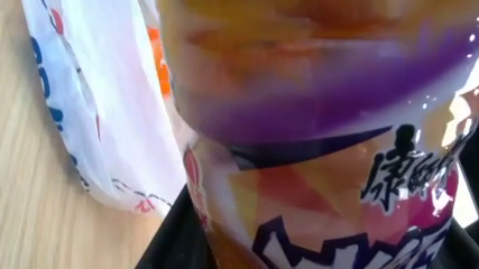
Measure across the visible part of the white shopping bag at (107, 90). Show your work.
Actual size ≈ 6.4 cm
Opposite edges: (48, 106), (156, 77)
Size in pixels = √((156 - 48)² + (106 - 77)²) = 112 px
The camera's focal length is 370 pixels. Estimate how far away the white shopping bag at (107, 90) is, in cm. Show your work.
Distance from the camera = focal length · actual size / size in pixels = 370 · 6.4 / 112 = 21.1 cm
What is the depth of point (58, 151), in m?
0.223
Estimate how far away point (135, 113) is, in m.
0.231
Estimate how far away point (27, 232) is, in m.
0.186
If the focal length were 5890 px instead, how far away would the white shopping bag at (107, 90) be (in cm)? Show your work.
Distance from the camera = focal length · actual size / size in pixels = 5890 · 6.4 / 112 = 336.6 cm
